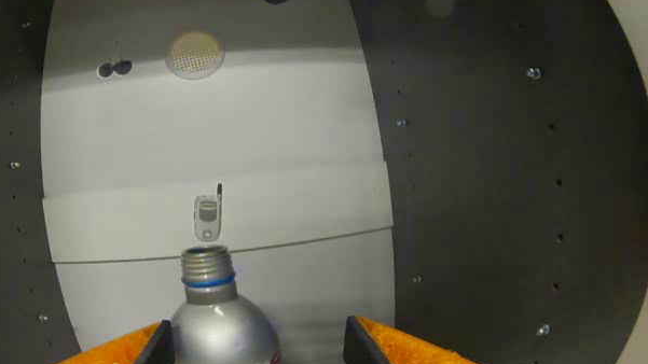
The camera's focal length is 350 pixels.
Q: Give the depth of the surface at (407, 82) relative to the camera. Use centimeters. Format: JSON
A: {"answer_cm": 27.8}
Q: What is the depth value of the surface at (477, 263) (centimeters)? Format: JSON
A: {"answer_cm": 21.9}
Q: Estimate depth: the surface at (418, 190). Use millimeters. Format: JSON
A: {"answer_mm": 285}
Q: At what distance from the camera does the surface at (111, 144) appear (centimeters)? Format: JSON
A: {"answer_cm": 26.8}
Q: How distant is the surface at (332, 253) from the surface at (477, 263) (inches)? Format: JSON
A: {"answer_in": 5.4}
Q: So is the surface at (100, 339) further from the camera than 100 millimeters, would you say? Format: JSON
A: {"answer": true}
